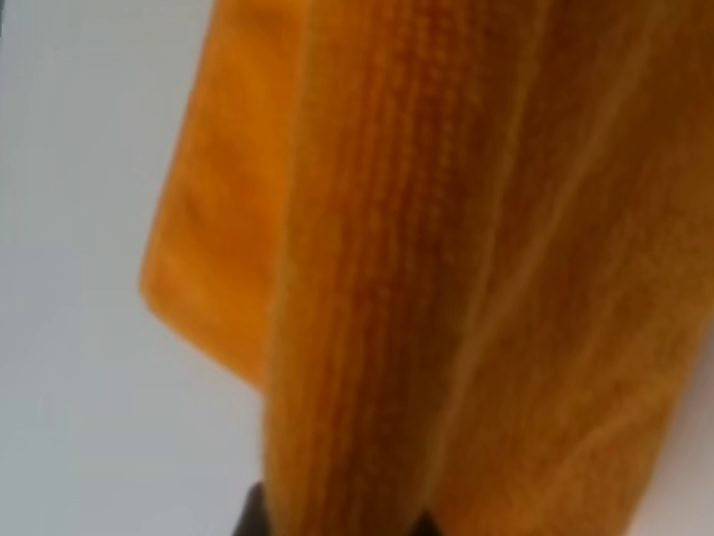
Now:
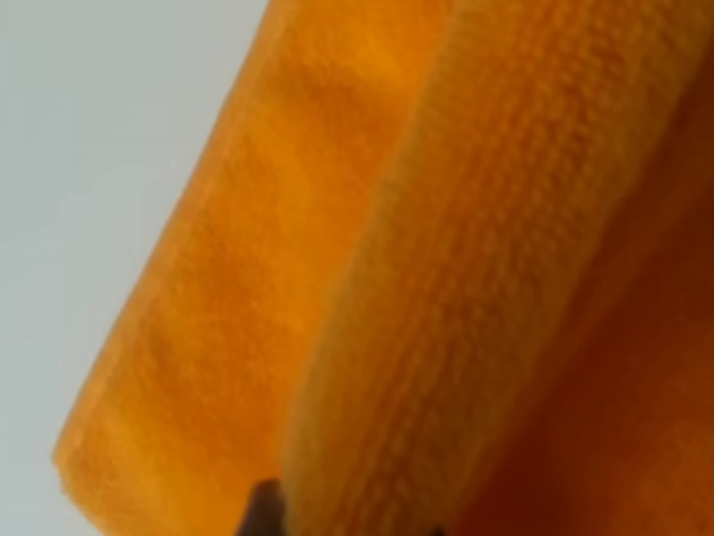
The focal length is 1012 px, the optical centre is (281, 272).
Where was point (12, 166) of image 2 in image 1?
[66, 107]
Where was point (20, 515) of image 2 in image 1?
[111, 342]
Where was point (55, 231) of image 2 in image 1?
[100, 145]
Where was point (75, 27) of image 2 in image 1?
[90, 1]
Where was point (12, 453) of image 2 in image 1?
[99, 302]
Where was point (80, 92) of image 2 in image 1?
[100, 45]
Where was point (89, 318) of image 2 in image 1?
[130, 197]
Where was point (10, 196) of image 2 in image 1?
[68, 128]
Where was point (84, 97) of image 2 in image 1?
[103, 48]
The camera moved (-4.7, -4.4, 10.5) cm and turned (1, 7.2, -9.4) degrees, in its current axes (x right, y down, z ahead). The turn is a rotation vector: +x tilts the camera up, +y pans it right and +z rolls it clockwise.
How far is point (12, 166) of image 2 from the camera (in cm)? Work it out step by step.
Match in image 1: (66, 107)
Lens distortion: small
Corrected for the turn = (66, 107) rotated by (-1, -7.2, 9.4) degrees = (-40, 75)
Parallax in y = 75 - 166 = -91 px
Pixels from centre = 75 - 272 = -197 px
Depth = (focal length * move down - pixels from centre * move ahead) / parallax = (1012 * (-4.4) - (-197) * 10.5) / (-91) = (-4452.8 - (-2068.5)) / (-91) = -2384.3 / (-91) = 26.2 cm
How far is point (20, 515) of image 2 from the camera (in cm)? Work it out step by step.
Match in image 1: (111, 342)
Lens distortion: small
Corrected for the turn = (111, 342) rotated by (-1, -7.2, 9.4) degrees = (-34, 322)
Parallax in y = 322 - 515 = -193 px
Pixels from centre = 322 - 272 = 50 px
Depth = (focal length * move down - pixels from centre * move ahead) / parallax = (1012 * (-4.4) - 50 * 10.5) / (-193) = (-4452.8 - 525) / (-193) = -4977.8 / (-193) = 25.8 cm
